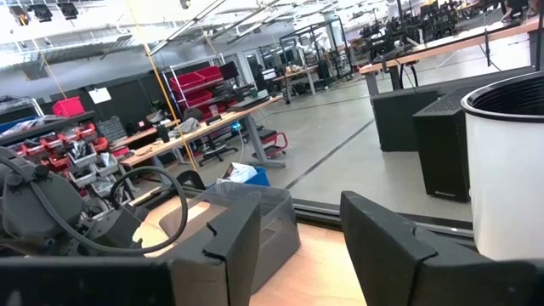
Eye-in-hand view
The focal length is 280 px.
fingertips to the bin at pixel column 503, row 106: 0.155 meters
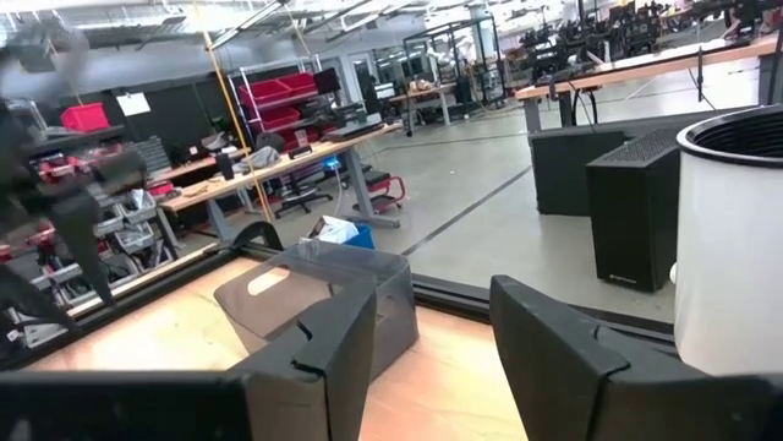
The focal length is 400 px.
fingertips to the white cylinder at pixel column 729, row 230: 0.095 meters
